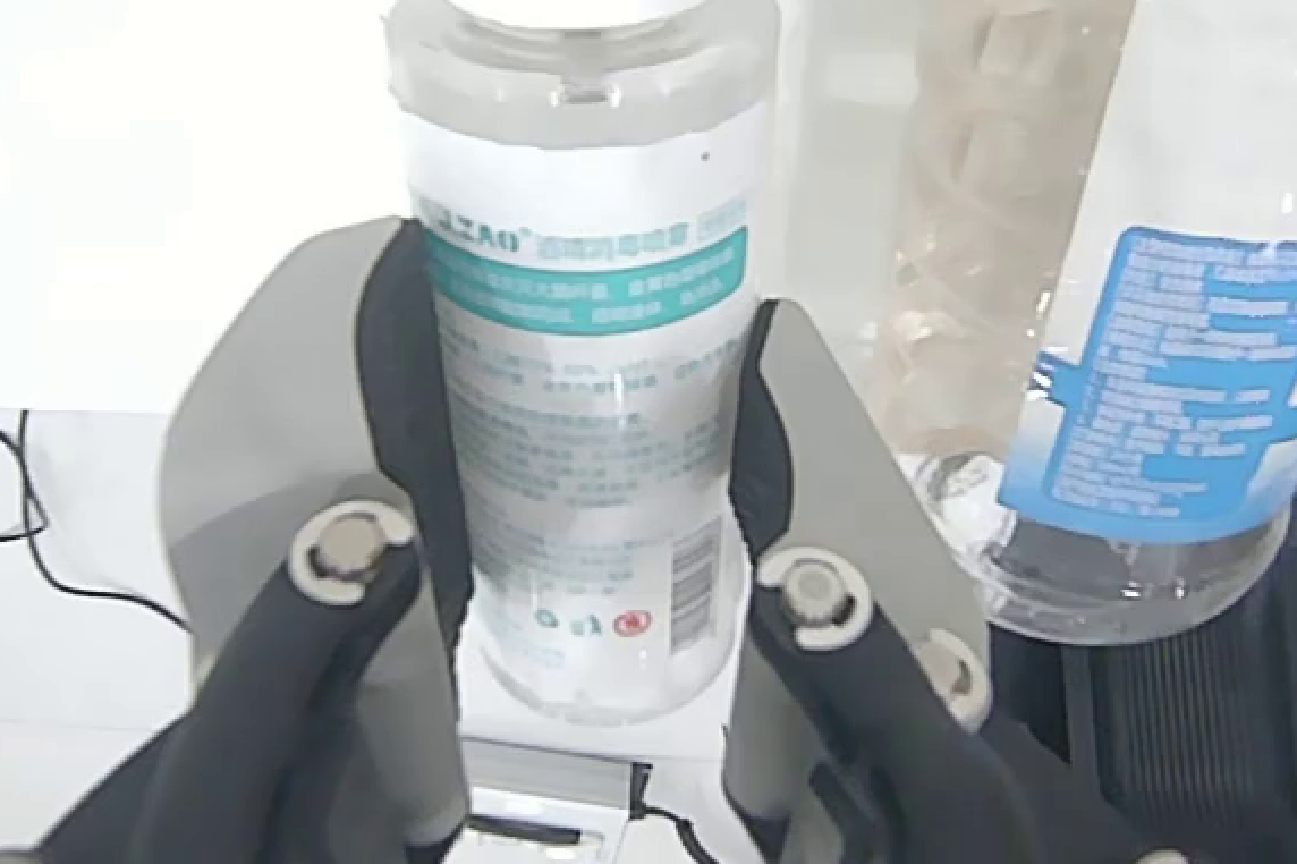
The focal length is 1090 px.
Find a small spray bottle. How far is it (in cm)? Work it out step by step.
Location: (581, 57)
Opposite edges: (391, 45), (774, 45)
Size in the image = 774 - 391 = 383 px
Actual size ≈ 3.7 cm
Depth = focal length × actual size / size in the image = 1090 × 3.7 / 383 = 10.5 cm
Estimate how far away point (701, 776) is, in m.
1.300
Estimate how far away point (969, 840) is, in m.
0.074
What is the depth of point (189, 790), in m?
0.073
